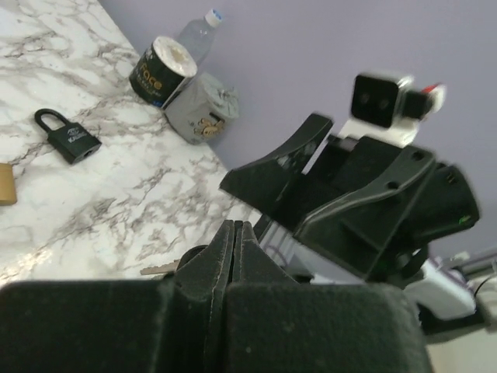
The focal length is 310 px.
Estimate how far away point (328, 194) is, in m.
0.239
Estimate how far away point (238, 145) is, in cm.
74.7
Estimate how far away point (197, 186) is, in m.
0.619
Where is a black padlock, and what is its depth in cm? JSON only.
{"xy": [71, 140], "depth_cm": 42.9}
